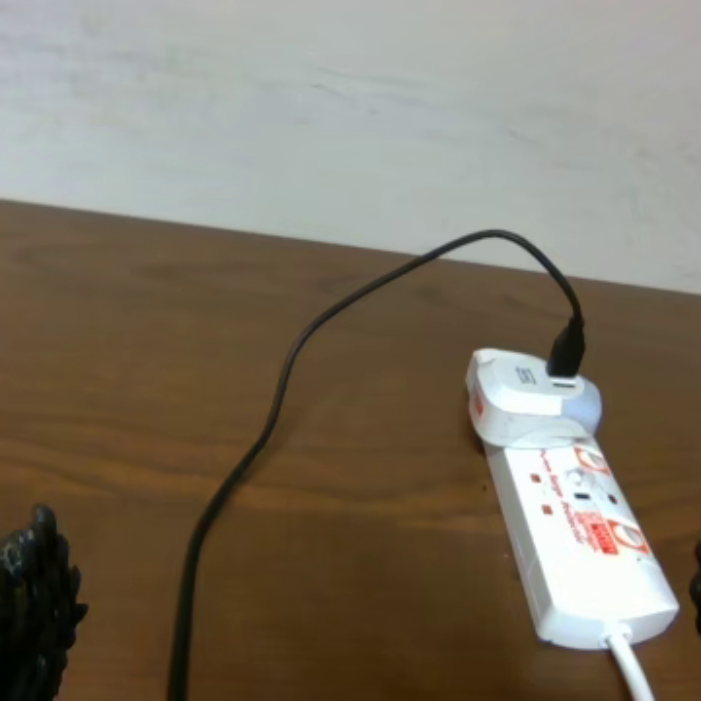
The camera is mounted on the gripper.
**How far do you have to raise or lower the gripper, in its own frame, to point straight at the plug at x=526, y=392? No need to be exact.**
down by 9 centimetres

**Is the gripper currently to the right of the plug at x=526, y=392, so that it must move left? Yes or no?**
no

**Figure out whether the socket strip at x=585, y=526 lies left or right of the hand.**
right

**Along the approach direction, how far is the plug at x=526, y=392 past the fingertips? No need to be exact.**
23 centimetres

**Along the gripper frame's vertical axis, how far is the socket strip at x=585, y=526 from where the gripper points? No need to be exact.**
down by 13 centimetres

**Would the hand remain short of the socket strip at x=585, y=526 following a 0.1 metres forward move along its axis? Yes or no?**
yes

